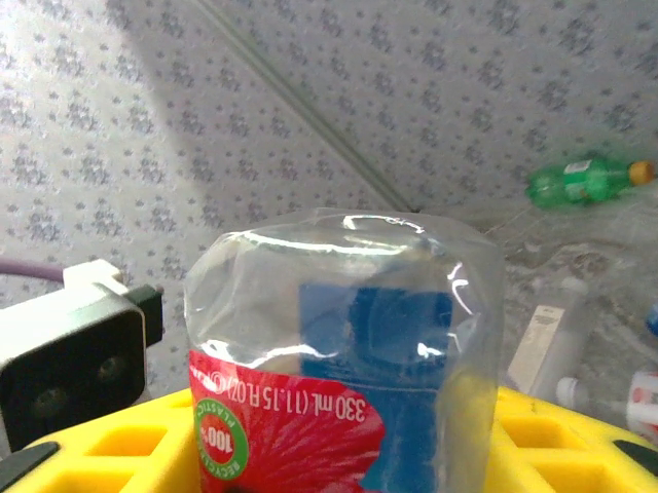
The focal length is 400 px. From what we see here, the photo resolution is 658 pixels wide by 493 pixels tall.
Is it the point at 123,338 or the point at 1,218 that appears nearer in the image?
the point at 123,338

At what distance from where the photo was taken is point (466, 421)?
0.064 metres

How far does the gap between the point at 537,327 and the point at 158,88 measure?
27.47 inches

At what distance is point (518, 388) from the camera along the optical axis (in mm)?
440

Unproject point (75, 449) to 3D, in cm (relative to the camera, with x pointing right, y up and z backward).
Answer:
(-4.0, -3.2, -6.2)

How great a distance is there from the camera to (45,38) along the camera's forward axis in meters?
0.616

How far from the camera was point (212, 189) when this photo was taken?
0.745 m

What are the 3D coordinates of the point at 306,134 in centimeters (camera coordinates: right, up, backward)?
(-4.9, 23.8, -84.5)

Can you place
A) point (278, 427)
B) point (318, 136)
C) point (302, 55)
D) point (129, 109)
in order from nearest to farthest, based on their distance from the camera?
1. point (278, 427)
2. point (129, 109)
3. point (302, 55)
4. point (318, 136)

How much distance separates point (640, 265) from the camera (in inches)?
19.06

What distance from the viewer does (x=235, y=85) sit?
2.520ft

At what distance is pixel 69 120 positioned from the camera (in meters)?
0.631

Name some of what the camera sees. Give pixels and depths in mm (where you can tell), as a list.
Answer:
- clear plastic bottle (339, 380)
- green bottle (581, 182): 558 mm

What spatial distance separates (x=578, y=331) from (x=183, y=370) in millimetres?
614

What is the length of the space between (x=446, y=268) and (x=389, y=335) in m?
0.015

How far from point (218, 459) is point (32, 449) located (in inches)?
1.14

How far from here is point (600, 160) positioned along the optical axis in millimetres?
561

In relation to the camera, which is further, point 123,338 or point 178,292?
point 178,292
